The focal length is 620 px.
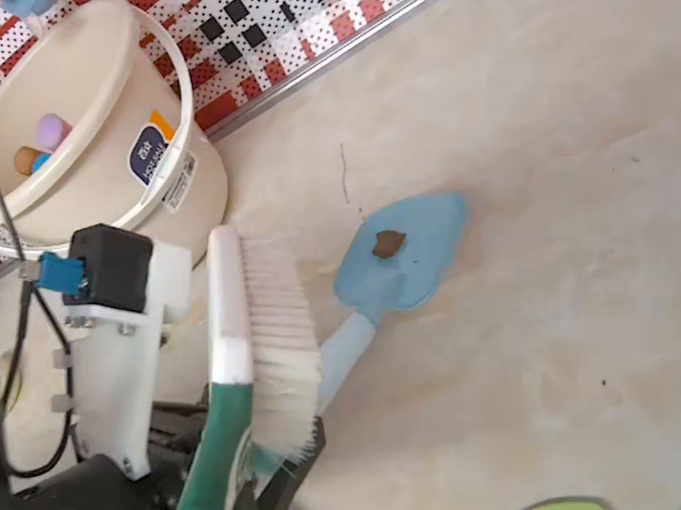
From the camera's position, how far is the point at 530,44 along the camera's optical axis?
52.0cm

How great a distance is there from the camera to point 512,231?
0.440m

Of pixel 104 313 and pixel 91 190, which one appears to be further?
pixel 91 190

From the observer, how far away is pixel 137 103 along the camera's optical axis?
460 mm

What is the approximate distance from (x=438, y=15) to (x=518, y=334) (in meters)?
0.299

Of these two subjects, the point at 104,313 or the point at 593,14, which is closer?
the point at 104,313

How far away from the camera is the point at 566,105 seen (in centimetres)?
47.5

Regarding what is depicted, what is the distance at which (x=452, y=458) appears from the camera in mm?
376

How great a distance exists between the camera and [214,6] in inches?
24.68

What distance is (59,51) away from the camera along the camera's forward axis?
54.2 cm

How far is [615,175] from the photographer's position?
0.431 metres

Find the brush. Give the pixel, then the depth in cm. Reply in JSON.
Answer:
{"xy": [274, 310], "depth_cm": 17.5}

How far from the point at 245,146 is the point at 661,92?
0.330 m

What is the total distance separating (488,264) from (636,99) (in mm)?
128

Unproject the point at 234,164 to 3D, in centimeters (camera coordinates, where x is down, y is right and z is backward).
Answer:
(-8.4, -10.9, -61.5)

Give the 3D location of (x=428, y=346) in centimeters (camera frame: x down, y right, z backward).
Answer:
(5.6, 5.0, -42.0)

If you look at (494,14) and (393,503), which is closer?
(393,503)

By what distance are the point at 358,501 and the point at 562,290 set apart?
16.4cm
